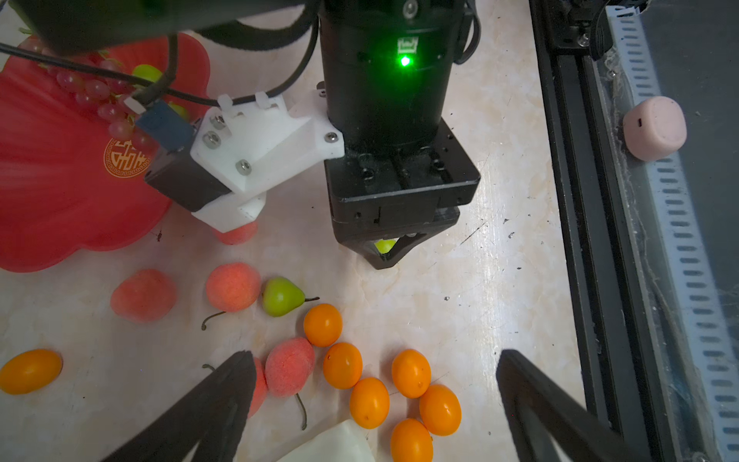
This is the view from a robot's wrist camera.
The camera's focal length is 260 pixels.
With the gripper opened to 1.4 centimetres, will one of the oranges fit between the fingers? Nope.
